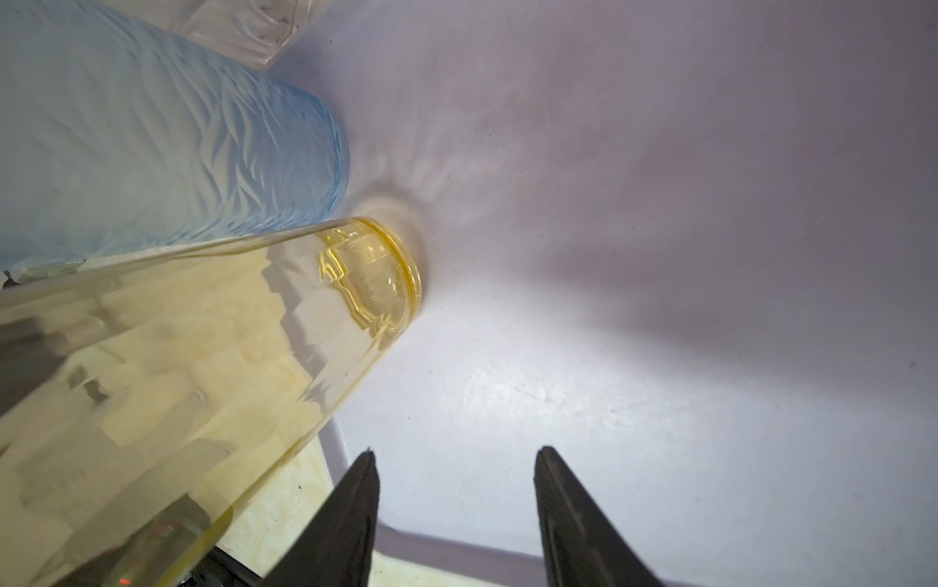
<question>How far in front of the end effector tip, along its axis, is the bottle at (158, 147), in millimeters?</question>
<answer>Looks like 43 mm.</answer>
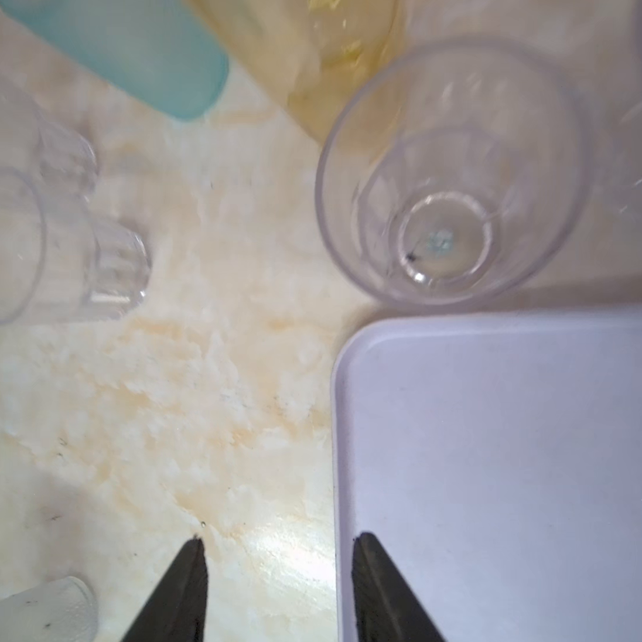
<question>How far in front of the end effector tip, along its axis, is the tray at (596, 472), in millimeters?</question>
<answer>Looks like 69 mm.</answer>
